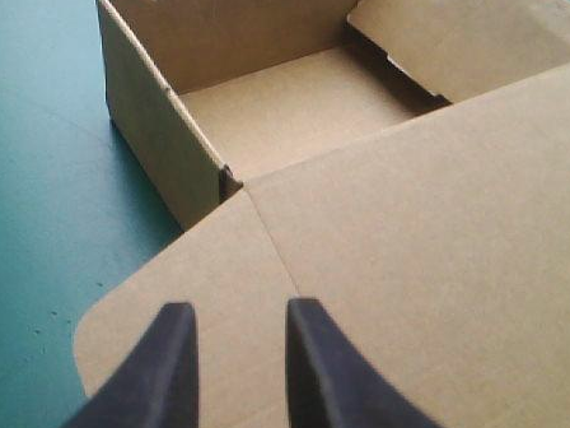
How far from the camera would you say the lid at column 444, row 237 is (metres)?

I'd estimate 0.273m.

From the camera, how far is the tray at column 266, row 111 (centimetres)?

I'd say 48.7cm.

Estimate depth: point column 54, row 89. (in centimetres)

Its depth is about 48.7cm.

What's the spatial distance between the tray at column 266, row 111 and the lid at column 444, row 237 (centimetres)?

About 24.6cm apart.

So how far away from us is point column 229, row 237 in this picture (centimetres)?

Roughly 25.4cm from the viewpoint.

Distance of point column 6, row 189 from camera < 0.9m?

Yes

